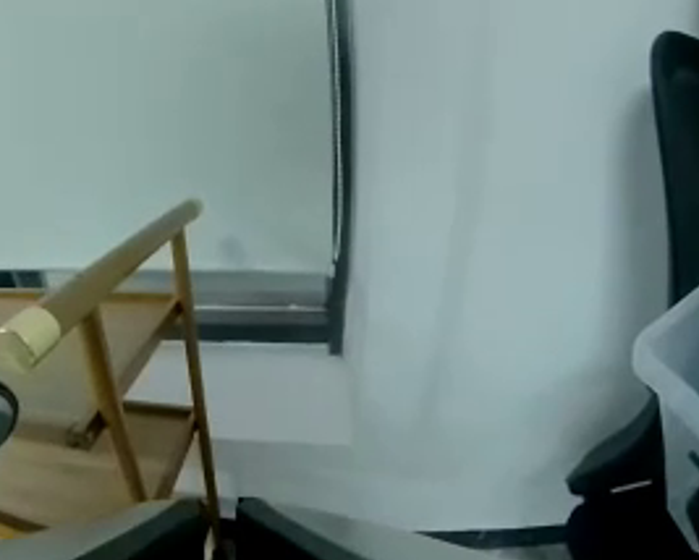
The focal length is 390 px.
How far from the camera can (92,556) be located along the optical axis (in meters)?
0.06

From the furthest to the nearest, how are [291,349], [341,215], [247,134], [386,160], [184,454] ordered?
[291,349]
[341,215]
[247,134]
[184,454]
[386,160]

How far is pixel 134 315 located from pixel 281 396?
1.157 ft

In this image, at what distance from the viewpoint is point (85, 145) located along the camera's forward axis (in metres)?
0.56

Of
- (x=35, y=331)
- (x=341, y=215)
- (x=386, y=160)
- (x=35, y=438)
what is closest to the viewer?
(x=35, y=331)

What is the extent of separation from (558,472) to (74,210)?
105.7 cm

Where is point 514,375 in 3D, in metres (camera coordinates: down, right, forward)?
(0.143, 0.260, 0.620)

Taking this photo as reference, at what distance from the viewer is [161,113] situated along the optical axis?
1.823 feet

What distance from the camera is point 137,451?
0.50m

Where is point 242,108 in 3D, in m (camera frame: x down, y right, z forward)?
(-0.264, -0.151, 0.564)

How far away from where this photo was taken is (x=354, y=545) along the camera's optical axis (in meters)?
0.08

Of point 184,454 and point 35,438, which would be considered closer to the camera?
point 35,438

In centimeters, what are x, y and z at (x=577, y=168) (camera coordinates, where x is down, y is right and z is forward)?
(-13.9, 29.2, 49.7)

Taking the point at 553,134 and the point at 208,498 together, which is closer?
the point at 553,134

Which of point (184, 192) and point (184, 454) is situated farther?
point (184, 192)

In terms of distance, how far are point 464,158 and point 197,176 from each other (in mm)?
400

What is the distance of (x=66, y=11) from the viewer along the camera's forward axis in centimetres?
46.7

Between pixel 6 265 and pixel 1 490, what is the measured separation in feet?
1.69

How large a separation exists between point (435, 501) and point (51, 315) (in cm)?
77.9

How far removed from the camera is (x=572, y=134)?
0.48m

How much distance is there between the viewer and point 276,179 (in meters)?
0.61

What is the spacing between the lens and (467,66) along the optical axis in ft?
1.40

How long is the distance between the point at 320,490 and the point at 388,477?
0.437 feet
